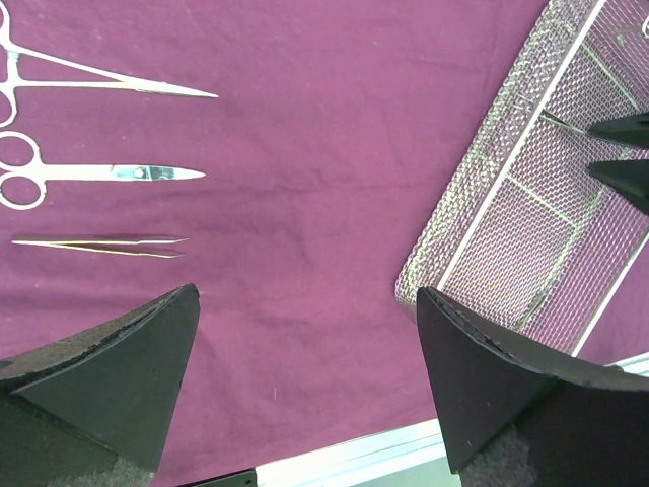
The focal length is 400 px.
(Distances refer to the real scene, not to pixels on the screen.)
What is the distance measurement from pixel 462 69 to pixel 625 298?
45.7 centimetres

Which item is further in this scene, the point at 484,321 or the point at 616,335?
the point at 616,335

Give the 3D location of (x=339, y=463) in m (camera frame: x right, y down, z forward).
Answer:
(0.020, 0.257, 0.474)

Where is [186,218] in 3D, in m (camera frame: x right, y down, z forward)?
(-0.107, -0.023, 0.314)

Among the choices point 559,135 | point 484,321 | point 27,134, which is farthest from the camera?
point 559,135

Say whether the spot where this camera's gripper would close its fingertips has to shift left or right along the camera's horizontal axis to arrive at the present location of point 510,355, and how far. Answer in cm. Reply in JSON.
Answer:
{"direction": "right", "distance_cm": 4.5}

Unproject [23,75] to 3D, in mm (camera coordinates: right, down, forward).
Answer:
(-188, -109, 249)

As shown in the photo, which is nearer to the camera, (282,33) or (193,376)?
(282,33)

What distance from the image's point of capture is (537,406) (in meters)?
0.066

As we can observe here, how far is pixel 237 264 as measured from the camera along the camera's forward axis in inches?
13.47

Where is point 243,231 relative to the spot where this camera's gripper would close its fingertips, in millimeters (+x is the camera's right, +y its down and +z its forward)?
(-61, -31, 186)

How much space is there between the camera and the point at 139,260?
31.1cm

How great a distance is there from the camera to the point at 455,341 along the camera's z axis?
10.7cm

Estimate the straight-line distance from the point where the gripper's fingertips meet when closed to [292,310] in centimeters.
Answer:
23.3

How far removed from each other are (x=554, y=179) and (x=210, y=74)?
1.260 ft

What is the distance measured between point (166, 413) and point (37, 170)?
231 millimetres

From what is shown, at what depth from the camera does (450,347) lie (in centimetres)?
11.1

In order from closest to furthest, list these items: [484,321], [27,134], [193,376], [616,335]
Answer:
[484,321], [27,134], [193,376], [616,335]

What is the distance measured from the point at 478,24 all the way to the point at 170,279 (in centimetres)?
34.8

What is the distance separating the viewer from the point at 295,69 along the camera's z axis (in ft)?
1.013

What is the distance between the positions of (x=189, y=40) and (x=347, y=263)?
8.87 inches

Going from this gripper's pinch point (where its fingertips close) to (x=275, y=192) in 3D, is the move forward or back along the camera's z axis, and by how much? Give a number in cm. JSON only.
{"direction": "forward", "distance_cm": 18.5}

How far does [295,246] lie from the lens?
0.357 m

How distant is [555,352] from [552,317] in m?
0.479

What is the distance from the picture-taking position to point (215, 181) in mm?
313

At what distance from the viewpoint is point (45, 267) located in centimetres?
28.8

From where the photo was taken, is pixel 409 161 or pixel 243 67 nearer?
pixel 243 67
